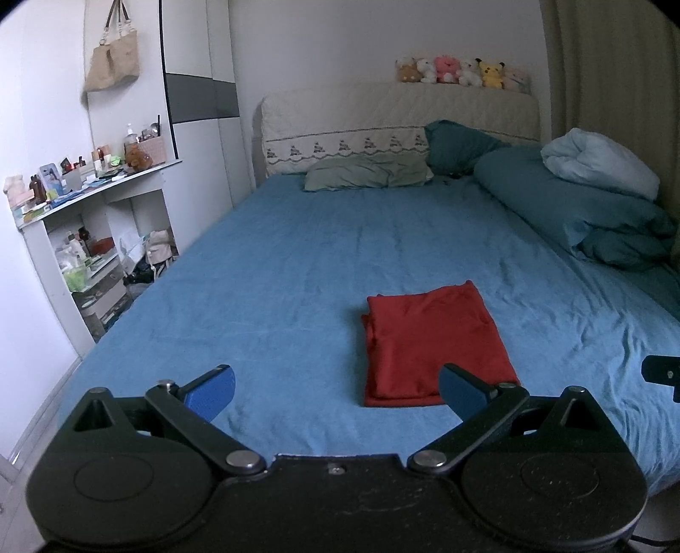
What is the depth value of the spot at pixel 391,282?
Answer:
Approximately 0.66 metres.
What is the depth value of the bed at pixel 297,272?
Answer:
Approximately 0.73 metres.
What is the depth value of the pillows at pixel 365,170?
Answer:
Approximately 1.53 metres.
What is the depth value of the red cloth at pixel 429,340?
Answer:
Approximately 0.45 metres.
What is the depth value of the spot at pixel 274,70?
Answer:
Approximately 1.73 metres.
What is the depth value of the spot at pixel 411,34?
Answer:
Approximately 1.52 metres.
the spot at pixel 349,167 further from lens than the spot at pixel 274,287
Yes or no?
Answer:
Yes.
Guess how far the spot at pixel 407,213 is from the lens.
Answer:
Approximately 1.09 metres.
